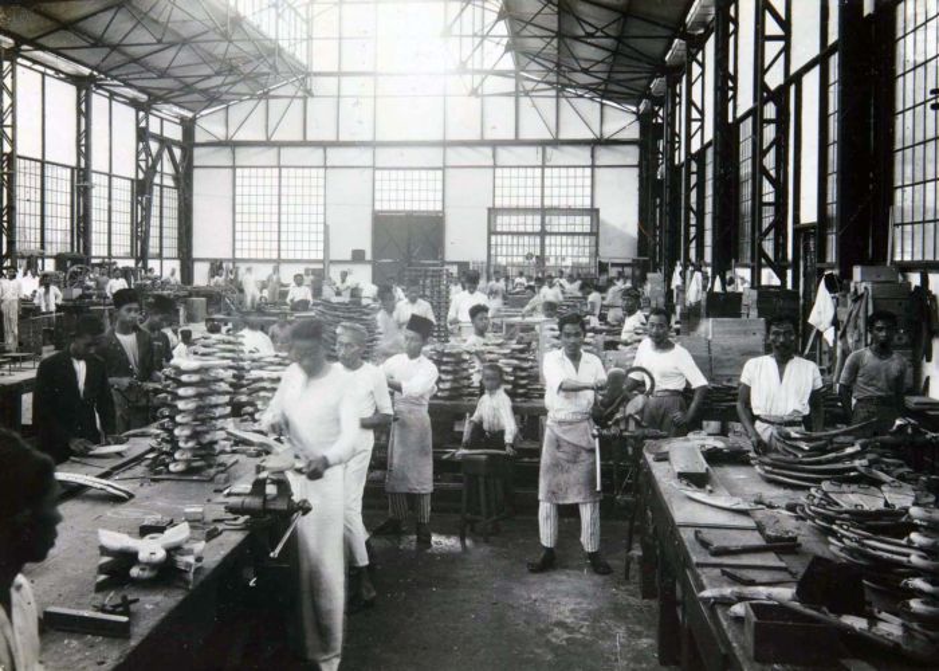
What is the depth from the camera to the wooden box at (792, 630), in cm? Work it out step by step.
Edges: (744, 631), (840, 636)
Physical size across the view ~ 28.8 cm
Size in the image = sqrt((840 - 744)**2 + (636 - 631)**2) = 96 px
Focal length ~ 860 px
Distance from the camera = focal length * physical size / size in the image = 860 * 28.8 / 96 = 258.0 cm
